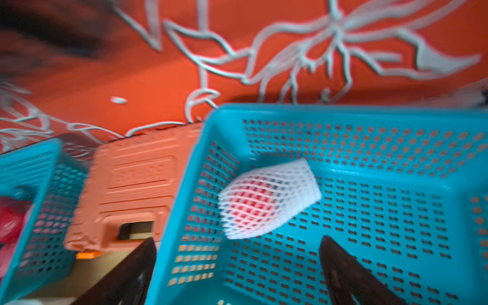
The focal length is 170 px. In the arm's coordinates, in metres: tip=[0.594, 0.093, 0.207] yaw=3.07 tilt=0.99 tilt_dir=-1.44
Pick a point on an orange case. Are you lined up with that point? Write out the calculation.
Orange case: pixel (138, 167)
Where the gripper would land if it went straight down: (275, 247)
Gap right in the picture ≈ -0.232 m
Gap up in the picture ≈ 0.117 m
Picture right, in the arm's axes = (cos(yaw), sin(yaw)) = (cos(3.07), sin(3.07)) = (-0.997, 0.072)
Picture up, in the arm's axes = (-sin(yaw), cos(yaw)) = (-0.072, -0.997)
Move = gap right * picture right + gap up * picture up = -0.232 * (-0.997, 0.072) + 0.117 * (-0.072, -0.997) = (0.223, -0.133) m
Target = tip + move = (0.594, 0.093) + (0.223, -0.133) = (0.817, -0.040) m
Length of the move = sqrt(0.223^2 + (-0.133)^2) = 0.260 m
Lined up (within 0.02 m)? 0.260 >= 0.02, so no
